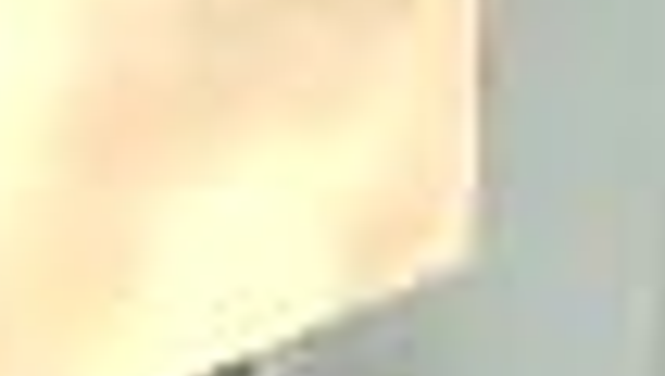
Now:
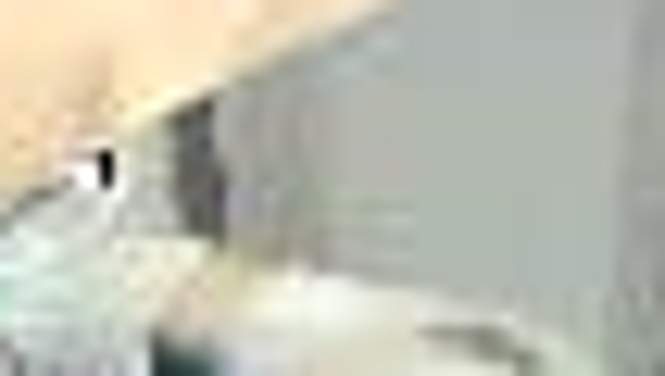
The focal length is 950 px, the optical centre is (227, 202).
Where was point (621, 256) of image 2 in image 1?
out of view
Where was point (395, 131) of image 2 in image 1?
out of view
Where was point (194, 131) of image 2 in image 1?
out of view
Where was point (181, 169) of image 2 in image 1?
out of view
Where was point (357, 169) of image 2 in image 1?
out of view
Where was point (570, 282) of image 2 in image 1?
out of view
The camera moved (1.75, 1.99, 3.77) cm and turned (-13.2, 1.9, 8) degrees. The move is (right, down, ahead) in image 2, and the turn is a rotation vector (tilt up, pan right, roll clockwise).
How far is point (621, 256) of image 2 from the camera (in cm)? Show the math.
Match in image 1: out of view, so can't triangulate
Depth ≈ 122.7 cm
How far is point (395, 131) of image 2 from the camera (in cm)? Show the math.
Match in image 1: out of view, so can't triangulate
Depth ≈ 135.9 cm
